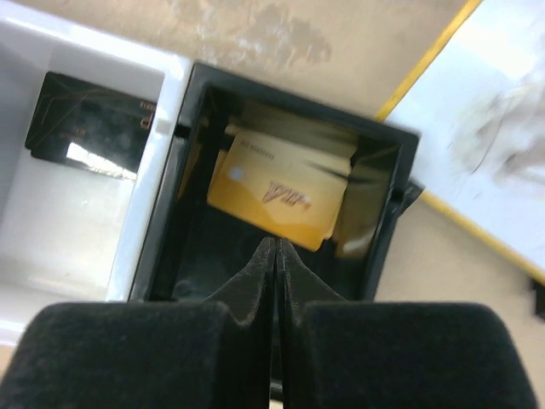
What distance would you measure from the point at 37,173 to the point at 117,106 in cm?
7.1

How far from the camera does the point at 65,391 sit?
0.097 feet

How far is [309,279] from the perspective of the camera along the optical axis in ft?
0.315

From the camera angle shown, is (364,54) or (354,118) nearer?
(354,118)

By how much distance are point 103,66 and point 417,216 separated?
8.96 inches

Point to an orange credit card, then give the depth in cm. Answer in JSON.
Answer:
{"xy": [280, 198], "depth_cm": 23.7}

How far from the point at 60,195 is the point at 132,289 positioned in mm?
114

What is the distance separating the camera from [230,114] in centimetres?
20.5

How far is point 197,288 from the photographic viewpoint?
0.237m

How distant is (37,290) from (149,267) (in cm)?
12.7

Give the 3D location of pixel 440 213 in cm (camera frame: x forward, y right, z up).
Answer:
(25.5, 12.5, -0.3)

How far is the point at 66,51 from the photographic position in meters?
0.165

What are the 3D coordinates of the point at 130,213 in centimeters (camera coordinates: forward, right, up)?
(15.5, -6.9, -0.2)

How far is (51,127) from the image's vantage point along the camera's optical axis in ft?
0.714

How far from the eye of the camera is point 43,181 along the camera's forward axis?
0.730 feet

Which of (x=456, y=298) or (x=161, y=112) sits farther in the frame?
(x=456, y=298)

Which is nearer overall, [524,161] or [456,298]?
[524,161]

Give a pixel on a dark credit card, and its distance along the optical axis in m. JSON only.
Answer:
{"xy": [89, 128], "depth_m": 0.220}

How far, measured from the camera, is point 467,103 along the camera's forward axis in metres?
0.192
